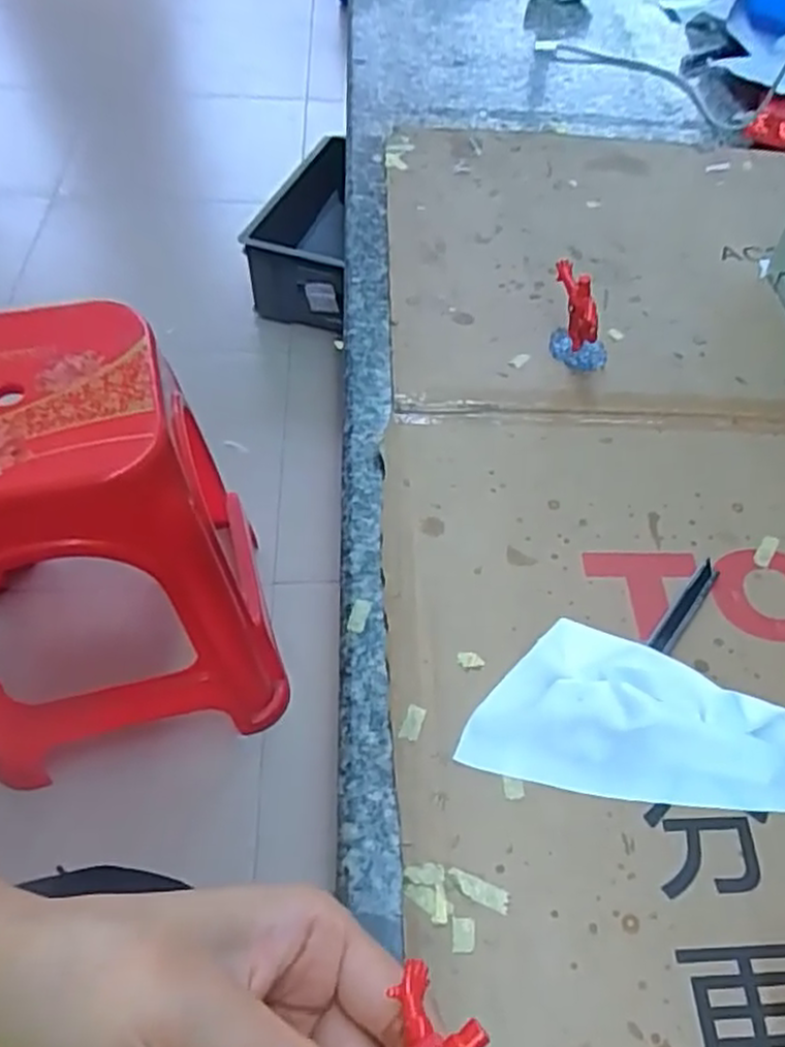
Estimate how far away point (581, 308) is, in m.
0.41
